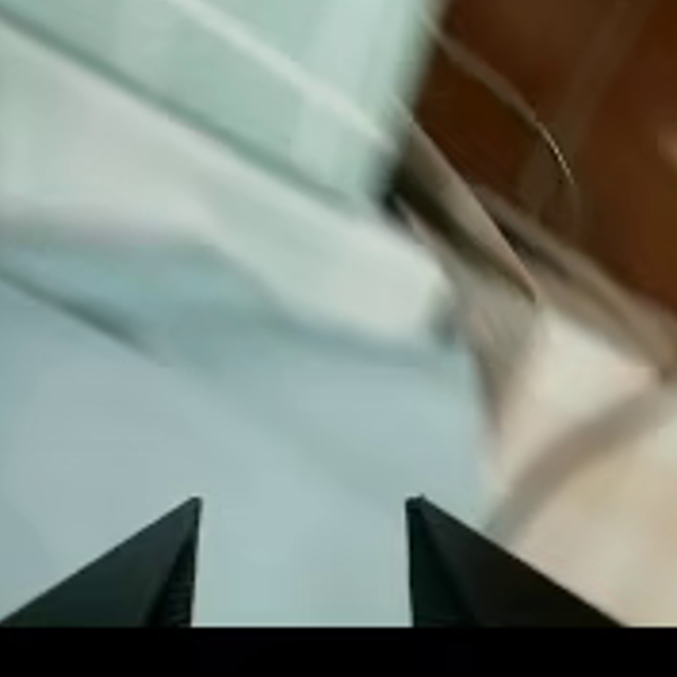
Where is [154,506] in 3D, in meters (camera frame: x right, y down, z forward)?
(-0.074, 0.068, 0.349)

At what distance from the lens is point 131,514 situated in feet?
1.133

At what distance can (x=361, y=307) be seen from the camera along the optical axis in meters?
0.351

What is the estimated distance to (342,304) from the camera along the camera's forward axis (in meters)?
0.346

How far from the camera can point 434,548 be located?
0.554ft

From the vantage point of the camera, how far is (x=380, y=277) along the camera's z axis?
348 millimetres

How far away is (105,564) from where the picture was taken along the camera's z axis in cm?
15.2

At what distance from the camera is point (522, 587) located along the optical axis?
0.147 meters

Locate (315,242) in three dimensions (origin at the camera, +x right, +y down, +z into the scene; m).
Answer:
(-0.009, -0.036, 0.327)

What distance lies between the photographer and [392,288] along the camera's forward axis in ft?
1.158

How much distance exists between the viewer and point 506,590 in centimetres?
14.5

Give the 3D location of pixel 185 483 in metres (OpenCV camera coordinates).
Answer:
(-0.062, 0.059, 0.352)
